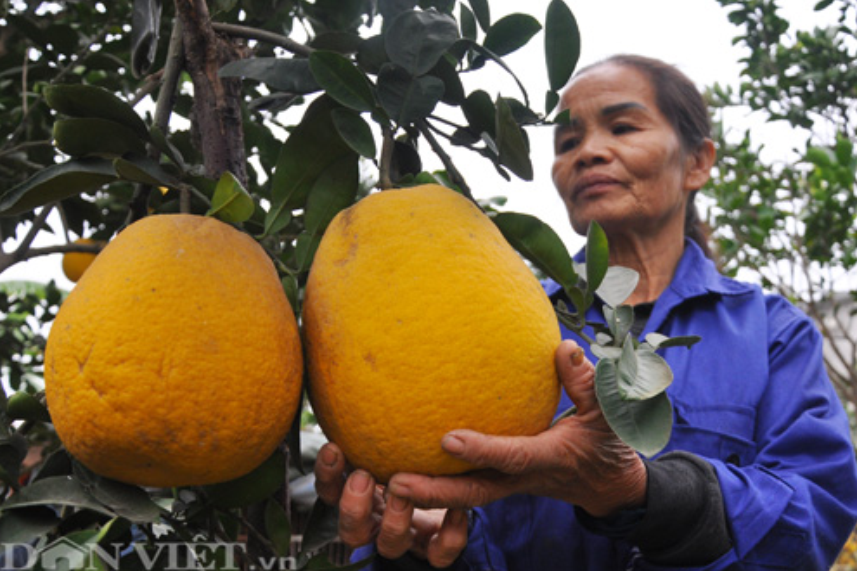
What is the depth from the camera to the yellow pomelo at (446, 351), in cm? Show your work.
Opposite edges: (431, 184), (431, 474)
Real size across the line of sight ≈ 27.0 cm
Apparent size = 474 − 184 = 290 px
Focal length ≈ 830 px
Distance = focal length × real size ÷ apparent size = 830 × 27.0 ÷ 290 = 77.3 cm
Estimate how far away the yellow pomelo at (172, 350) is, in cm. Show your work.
Opposite edges: (172, 214), (172, 487)
Real size across the line of sight ≈ 23.6 cm
Apparent size = 487 − 214 = 273 px
Distance = focal length × real size ÷ apparent size = 830 × 23.6 ÷ 273 = 71.8 cm
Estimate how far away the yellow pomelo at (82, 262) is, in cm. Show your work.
Opposite edges: (102, 241), (70, 282)
Real size across the line of sight ≈ 12.3 cm
Apparent size = √((102 − 70)² + (282 − 241)²) = 52 px
Distance = focal length × real size ÷ apparent size = 830 × 12.3 ÷ 52 = 196.3 cm
